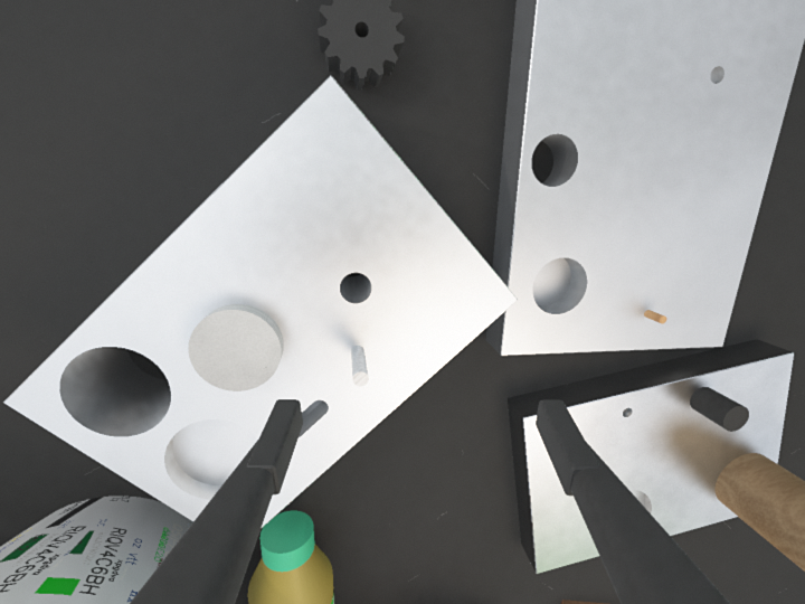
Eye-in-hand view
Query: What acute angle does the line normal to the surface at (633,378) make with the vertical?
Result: About 90°
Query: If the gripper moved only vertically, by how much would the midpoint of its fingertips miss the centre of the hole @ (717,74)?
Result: About 8.0 in
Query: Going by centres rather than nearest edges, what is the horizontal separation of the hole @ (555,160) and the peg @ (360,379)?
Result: About 5.2 in
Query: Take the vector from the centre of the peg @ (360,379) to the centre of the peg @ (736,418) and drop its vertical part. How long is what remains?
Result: About 8.9 in
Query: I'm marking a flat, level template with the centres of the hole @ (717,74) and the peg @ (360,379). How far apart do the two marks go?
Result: About 8.7 in
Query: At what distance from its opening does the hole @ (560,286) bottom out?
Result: About 0.6 in
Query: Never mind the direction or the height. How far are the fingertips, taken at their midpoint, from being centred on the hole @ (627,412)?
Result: About 6.6 in
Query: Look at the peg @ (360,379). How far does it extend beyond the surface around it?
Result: About 1.1 in
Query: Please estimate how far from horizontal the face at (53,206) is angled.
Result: About 0°
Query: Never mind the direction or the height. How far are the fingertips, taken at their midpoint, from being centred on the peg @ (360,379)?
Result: About 0.7 in
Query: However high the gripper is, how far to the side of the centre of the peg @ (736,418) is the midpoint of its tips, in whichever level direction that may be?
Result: About 8.4 in
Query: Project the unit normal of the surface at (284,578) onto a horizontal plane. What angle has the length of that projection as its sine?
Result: About 26°
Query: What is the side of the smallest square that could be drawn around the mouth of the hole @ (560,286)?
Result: About 1.3 in
